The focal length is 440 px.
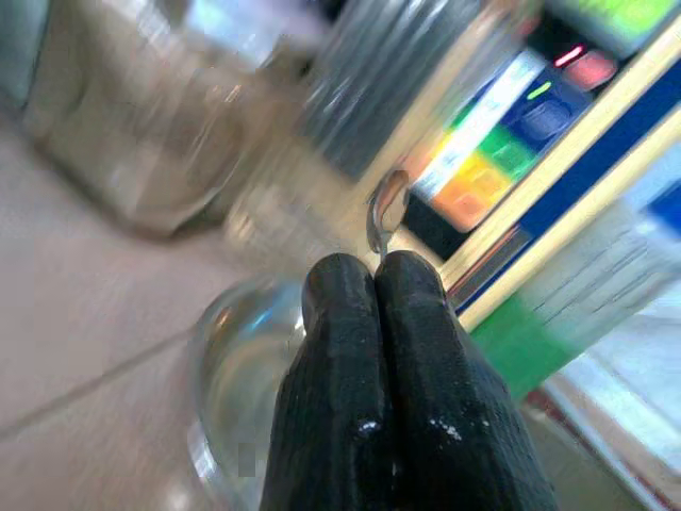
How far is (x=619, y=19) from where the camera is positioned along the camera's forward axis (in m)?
0.219

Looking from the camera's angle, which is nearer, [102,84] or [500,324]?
[102,84]

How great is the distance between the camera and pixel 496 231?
0.273 m

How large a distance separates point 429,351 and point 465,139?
22.9 cm

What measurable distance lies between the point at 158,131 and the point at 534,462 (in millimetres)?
208

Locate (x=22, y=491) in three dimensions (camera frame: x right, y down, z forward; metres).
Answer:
(-0.099, 0.074, 0.134)

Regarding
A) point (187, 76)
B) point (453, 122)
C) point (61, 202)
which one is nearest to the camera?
point (187, 76)

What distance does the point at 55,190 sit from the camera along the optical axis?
23.1 cm

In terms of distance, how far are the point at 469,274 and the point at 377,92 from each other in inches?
5.39

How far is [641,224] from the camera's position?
0.241m

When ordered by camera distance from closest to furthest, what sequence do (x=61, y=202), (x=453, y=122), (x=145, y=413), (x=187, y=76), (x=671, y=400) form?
1. (x=145, y=413)
2. (x=187, y=76)
3. (x=61, y=202)
4. (x=453, y=122)
5. (x=671, y=400)

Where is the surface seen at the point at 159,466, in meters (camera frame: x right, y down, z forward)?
(-0.069, 0.080, 0.160)

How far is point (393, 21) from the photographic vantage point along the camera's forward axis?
0.669ft

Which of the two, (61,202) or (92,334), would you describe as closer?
(92,334)

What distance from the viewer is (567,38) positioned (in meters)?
0.230

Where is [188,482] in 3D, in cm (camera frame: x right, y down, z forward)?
(-5.8, 8.7, 16.2)

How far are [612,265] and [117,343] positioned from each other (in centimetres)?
26.6

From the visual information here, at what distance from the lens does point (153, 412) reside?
0.174 metres

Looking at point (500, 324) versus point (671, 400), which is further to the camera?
point (671, 400)

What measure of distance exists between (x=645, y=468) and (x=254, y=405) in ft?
1.390

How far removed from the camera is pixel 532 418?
0.392 m

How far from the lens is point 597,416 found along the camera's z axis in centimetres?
43.3

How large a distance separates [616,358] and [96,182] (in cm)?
48.6
